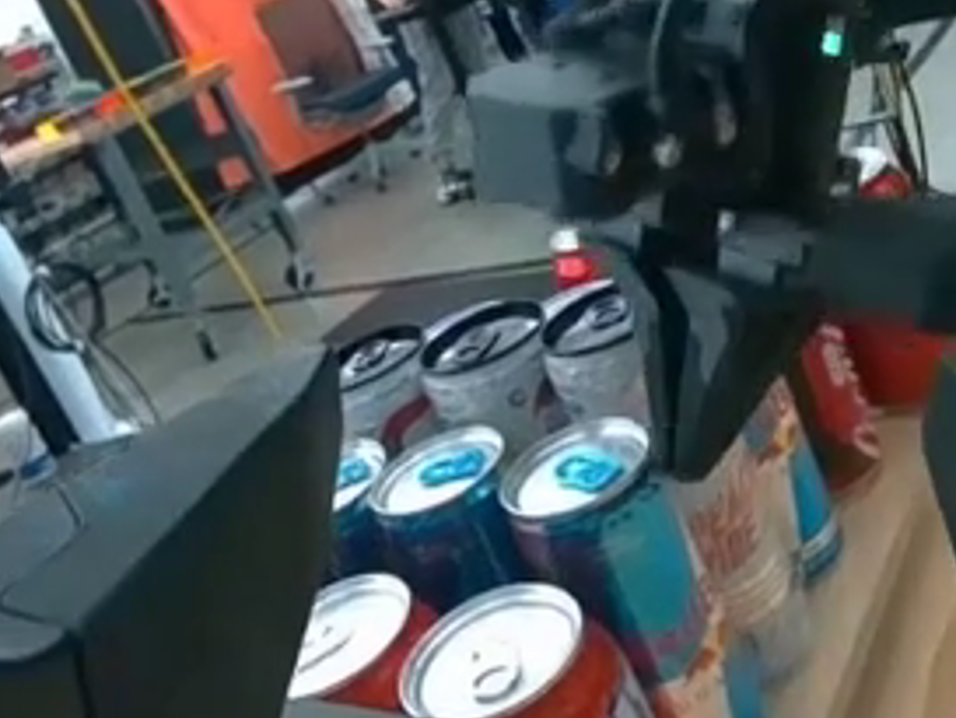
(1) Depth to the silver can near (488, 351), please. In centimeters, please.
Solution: Approximately 43.4 centimeters.
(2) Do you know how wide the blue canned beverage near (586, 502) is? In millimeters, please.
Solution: Approximately 42 millimeters.
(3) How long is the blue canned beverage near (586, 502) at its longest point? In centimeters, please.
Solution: Approximately 8.3 centimeters.
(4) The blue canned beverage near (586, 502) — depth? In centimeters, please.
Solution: Approximately 34.5 centimeters.
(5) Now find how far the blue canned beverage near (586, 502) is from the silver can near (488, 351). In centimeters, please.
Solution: Approximately 10.1 centimeters.
